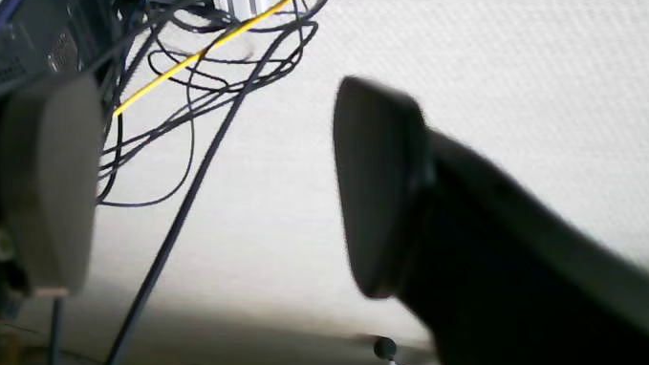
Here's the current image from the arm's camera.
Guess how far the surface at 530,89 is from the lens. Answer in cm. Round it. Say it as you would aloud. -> eighty-four centimetres
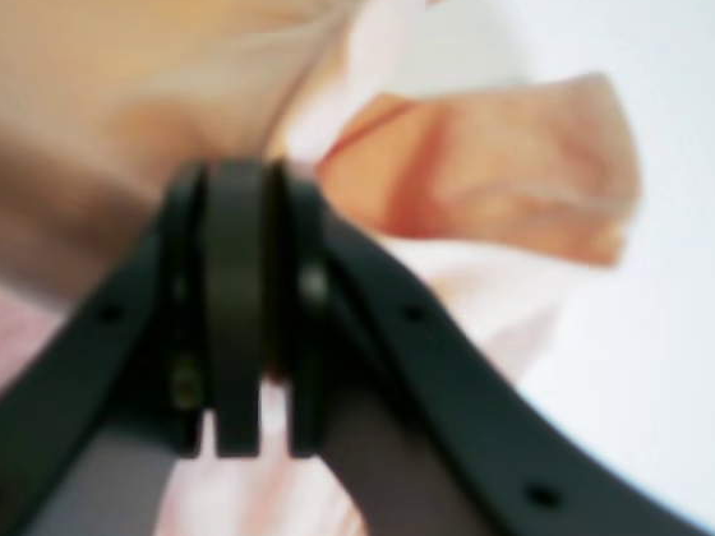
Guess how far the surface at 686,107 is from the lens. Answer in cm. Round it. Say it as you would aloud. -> twenty-five centimetres
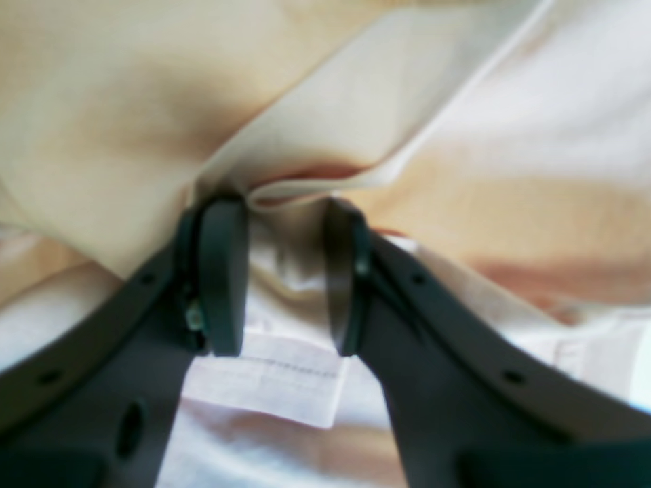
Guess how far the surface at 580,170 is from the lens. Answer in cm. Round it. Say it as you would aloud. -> fifteen centimetres
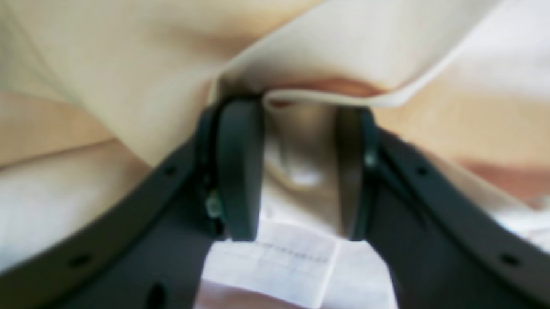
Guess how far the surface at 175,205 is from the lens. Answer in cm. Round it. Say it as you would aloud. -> eight centimetres
